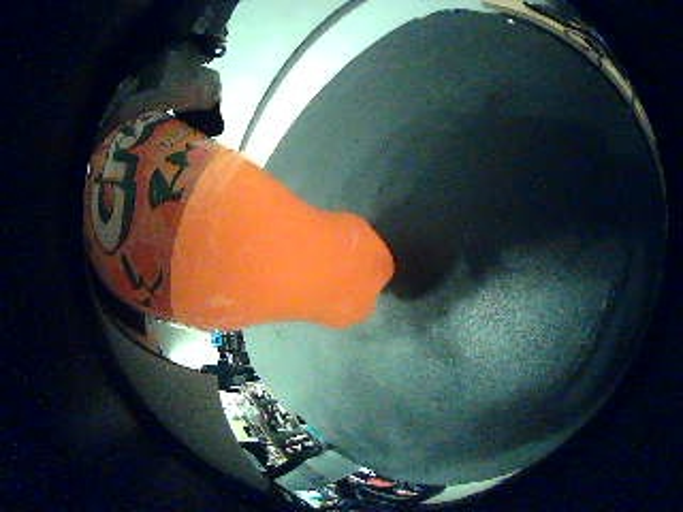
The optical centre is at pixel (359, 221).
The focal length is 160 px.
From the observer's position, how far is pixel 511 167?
0.08 m

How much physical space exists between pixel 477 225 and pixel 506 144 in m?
0.07

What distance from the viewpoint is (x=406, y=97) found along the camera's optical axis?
0.536 ft

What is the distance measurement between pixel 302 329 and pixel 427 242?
21.1 centimetres

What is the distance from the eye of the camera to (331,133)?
0.855 feet

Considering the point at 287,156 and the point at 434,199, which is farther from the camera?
the point at 287,156

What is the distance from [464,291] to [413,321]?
4.4cm

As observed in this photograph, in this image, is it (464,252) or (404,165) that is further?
(404,165)

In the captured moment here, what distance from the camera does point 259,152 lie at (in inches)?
24.27

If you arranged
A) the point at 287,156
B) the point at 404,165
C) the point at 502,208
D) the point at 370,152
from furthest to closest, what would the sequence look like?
the point at 287,156, the point at 370,152, the point at 404,165, the point at 502,208

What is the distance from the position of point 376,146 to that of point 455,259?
14.2 cm

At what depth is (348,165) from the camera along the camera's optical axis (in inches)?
7.89

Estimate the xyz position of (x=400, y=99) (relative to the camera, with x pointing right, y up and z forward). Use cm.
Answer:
(3.3, 14.7, 17.0)

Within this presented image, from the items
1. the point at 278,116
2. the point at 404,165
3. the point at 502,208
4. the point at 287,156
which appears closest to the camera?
the point at 502,208

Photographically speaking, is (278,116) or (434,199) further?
(278,116)

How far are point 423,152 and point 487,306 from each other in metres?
0.13

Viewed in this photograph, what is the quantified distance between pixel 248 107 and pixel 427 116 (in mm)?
661

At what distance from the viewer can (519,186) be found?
0.08m

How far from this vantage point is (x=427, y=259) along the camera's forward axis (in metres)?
0.11

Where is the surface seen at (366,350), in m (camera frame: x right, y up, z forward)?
(-0.007, -0.120, 0.121)

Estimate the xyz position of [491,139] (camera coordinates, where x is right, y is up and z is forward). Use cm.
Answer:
(8.9, 5.9, 9.6)

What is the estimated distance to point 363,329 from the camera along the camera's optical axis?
128 mm

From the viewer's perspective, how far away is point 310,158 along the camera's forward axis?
289mm
